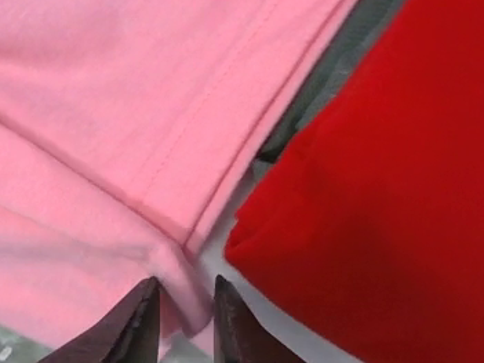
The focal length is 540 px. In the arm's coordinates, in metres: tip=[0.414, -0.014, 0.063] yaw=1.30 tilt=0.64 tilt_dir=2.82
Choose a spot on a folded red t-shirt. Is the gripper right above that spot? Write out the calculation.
Folded red t-shirt: at (469, 145)
Going straight down, the gripper lands at: (184, 282)
Offset right in the picture ≈ 0.059 m
Offset up in the picture ≈ 0.043 m
Picture right, in the arm's axes = (cos(yaw), sin(yaw)) = (cos(1.30), sin(1.30)) = (0.267, 0.964)
Picture up, in the arm's axes = (-sin(yaw), cos(yaw)) = (-0.964, 0.267)
Move = offset right · picture right + offset up · picture up = 0.059 · (0.267, 0.964) + 0.043 · (-0.964, 0.267) = (-0.026, 0.068) m
New position = tip + move = (0.414, -0.014) + (-0.026, 0.068) = (0.388, 0.054) m
Length of the move = √((-0.026)² + 0.068²) = 0.073 m
Lined up (within 0.02 m)? 0.073 ≥ 0.02, so no
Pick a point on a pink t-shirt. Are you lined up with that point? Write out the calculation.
Pink t-shirt: at (28, 76)
Going straight down, the gripper lands at: (184, 282)
Offset right in the picture ≈ -0.051 m
Offset up in the picture ≈ 0.059 m
Picture right, in the arm's axes = (cos(yaw), sin(yaw)) = (cos(1.30), sin(1.30)) = (0.267, 0.964)
Picture up, in the arm's axes = (-sin(yaw), cos(yaw)) = (-0.964, 0.267)
Move = offset right · picture right + offset up · picture up = -0.051 · (0.267, 0.964) + 0.059 · (-0.964, 0.267) = (-0.070, -0.033) m
New position = tip + move = (0.414, -0.014) + (-0.070, -0.033) = (0.344, -0.047) m
Length of the move = √((-0.070)² + (-0.033)²) = 0.077 m
Lined up (within 0.02 m)? 0.077 ≥ 0.02, so no
